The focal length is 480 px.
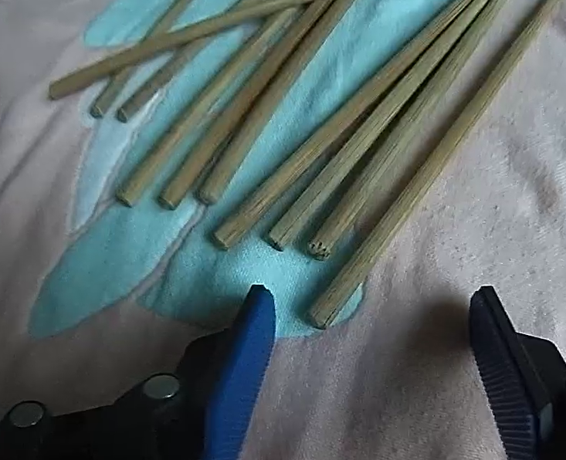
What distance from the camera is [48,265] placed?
159 millimetres

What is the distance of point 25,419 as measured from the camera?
0.074 meters

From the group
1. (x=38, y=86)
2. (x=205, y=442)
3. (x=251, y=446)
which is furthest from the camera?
(x=38, y=86)

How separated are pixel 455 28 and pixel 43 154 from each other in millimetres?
191

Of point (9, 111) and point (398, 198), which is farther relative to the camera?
point (9, 111)

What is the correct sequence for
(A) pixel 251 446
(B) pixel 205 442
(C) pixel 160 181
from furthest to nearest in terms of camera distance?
(C) pixel 160 181
(A) pixel 251 446
(B) pixel 205 442

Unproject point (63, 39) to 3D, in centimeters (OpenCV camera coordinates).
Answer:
(-13.3, -10.5, 24.2)

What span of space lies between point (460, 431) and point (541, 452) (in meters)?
0.045

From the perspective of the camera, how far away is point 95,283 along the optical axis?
0.152m

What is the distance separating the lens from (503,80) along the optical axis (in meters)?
0.165

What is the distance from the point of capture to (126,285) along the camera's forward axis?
0.491 ft

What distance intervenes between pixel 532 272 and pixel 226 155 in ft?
0.356

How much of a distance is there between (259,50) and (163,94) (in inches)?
1.86

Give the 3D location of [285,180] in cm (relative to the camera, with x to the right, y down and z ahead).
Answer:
(0.1, -1.6, 15.6)

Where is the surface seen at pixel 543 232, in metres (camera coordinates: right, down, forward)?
(0.079, 0.002, 0.131)

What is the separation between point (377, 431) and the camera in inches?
4.37

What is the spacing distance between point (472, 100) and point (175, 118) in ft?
0.385

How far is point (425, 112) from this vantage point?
0.535 feet

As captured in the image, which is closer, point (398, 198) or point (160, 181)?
point (398, 198)

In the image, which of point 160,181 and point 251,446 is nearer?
point 251,446

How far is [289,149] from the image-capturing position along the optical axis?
0.168 m

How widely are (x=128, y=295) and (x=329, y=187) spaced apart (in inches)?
2.90

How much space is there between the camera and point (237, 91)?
0.188 m
